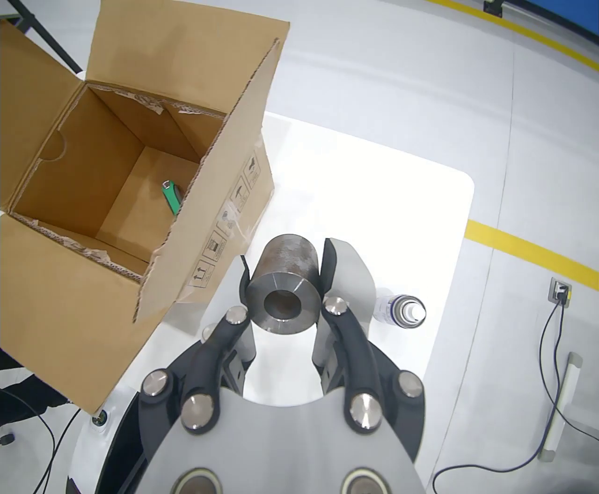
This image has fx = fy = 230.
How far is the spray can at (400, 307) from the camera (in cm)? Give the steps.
Actual span: about 4.1 cm
Endpoints: (396, 325), (404, 295)
Span in pixels = sqrt((404 - 396)^2 + (325 - 295)^2) = 31 px
Distance = focal length * actual span / span in pixels = 230 * 4.1 / 31 = 30.4 cm
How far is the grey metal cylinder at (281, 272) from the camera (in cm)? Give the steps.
Actual span: about 5.2 cm
Endpoints: (277, 236), (288, 334)
Span in pixels = sqrt((288 - 277)^2 + (334 - 236)^2) = 99 px
Distance = focal length * actual span / span in pixels = 230 * 5.2 / 99 = 12.1 cm
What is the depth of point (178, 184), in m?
0.452
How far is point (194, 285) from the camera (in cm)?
27.4
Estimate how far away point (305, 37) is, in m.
1.349
